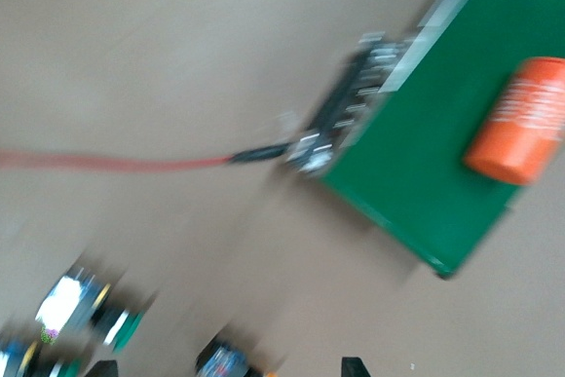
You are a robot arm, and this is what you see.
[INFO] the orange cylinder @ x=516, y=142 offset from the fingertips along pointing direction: 0.124 metres
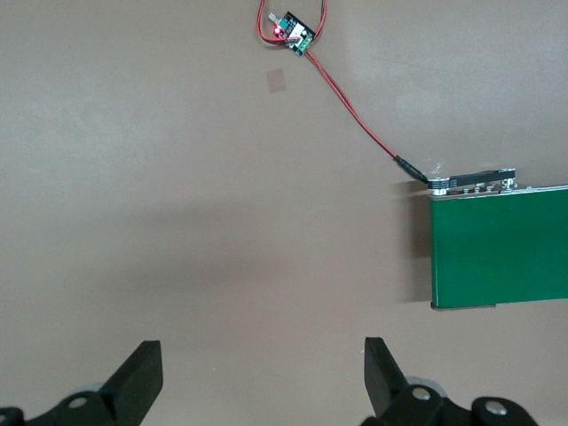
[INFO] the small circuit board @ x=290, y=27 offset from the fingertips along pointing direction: 0.318 metres
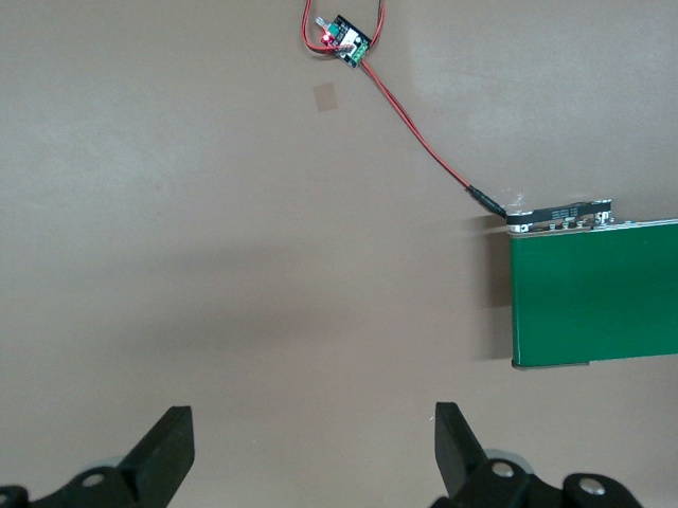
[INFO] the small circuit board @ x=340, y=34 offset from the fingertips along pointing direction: 0.319 metres
